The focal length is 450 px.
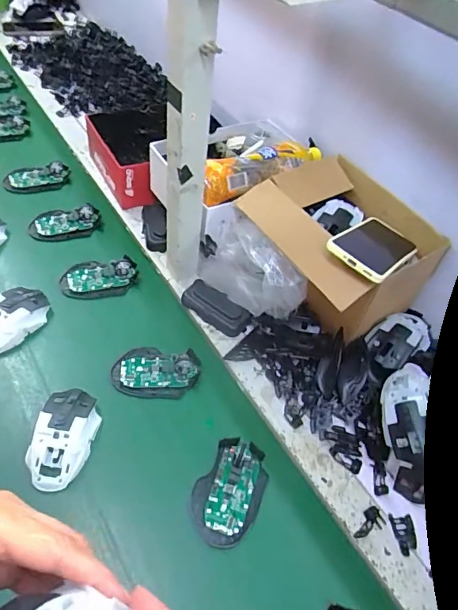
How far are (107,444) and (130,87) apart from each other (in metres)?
0.807

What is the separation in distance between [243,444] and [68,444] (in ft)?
0.661

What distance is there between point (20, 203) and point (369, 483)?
70.4 centimetres

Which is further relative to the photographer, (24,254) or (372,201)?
(24,254)

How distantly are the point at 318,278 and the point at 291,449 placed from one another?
0.707 feet

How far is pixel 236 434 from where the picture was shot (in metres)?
0.548

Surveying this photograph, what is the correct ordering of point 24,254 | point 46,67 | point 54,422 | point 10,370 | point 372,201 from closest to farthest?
point 54,422
point 10,370
point 372,201
point 24,254
point 46,67

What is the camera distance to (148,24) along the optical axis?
102.9cm

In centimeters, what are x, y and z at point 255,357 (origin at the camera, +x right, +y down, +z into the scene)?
(3.7, 7.4, 63.2)

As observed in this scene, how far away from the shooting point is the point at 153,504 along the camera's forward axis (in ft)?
1.648

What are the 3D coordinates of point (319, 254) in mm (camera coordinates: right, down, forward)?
(112, -63, 555)

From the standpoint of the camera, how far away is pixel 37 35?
1167 mm

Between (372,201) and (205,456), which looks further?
(372,201)

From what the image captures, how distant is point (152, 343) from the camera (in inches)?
24.87

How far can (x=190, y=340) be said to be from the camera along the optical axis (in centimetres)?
63.9

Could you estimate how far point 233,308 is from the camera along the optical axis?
657mm

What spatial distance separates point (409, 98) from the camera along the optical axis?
22.09 inches

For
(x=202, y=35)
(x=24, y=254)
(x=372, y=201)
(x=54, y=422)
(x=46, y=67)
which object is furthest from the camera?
(x=46, y=67)

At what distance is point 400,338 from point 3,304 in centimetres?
54.0

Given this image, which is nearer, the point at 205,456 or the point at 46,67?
the point at 205,456

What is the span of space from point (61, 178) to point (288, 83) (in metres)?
0.444

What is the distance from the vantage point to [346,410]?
0.585 metres

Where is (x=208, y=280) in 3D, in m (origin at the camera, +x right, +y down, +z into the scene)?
(-0.032, -0.038, 0.697)
